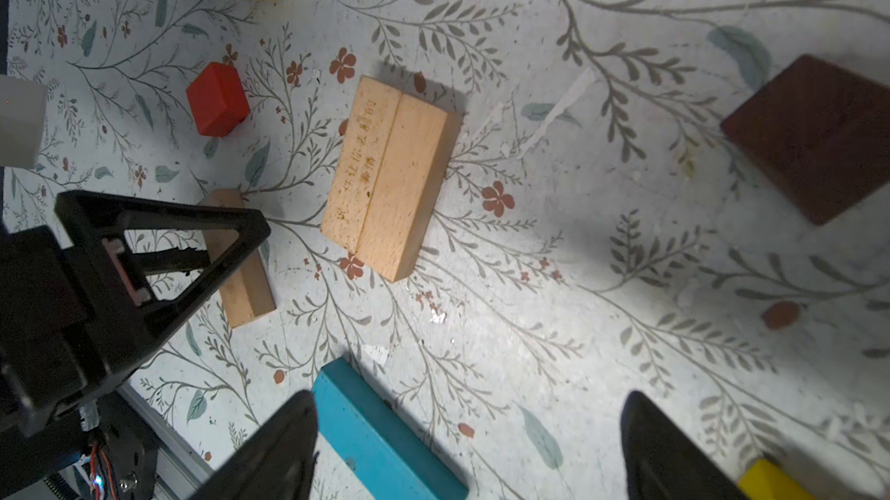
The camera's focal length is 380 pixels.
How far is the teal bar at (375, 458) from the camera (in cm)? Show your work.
Actual size ≈ 3.3 cm
Opposite edges: (357, 476), (408, 428)
Size in the image = √((408 − 357)² + (476 − 428)²) = 70 px
Depth = focal length × actual size / size in the image = 380 × 3.3 / 70 = 17.9 cm
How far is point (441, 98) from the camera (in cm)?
17.2
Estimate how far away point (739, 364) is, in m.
0.13
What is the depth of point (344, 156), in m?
0.18
